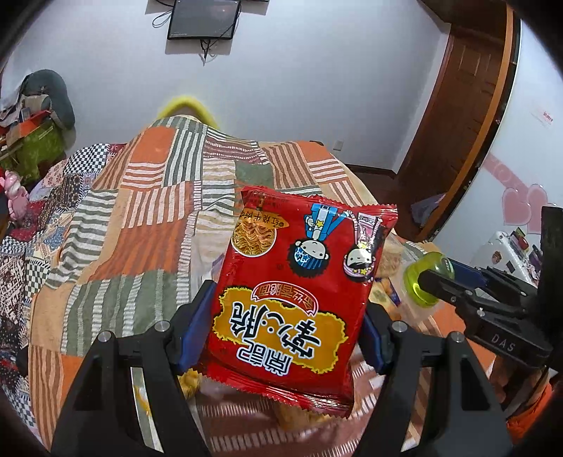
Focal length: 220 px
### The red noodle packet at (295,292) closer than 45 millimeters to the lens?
no

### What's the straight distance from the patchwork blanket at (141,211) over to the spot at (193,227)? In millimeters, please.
166 millimeters

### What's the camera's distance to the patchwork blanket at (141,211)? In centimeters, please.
40.9 centimeters

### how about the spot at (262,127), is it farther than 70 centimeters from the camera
yes

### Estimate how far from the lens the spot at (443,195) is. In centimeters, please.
141.5 centimeters

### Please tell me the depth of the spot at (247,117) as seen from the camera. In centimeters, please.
137.7 centimeters

